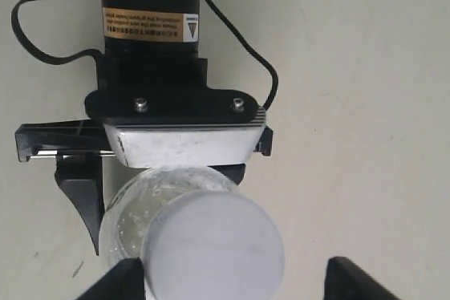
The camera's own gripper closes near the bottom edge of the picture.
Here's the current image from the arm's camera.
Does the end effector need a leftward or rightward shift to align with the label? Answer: Left
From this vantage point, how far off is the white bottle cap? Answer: 10.8 centimetres
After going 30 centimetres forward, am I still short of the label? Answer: Nope
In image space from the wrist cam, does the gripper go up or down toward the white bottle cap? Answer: Up
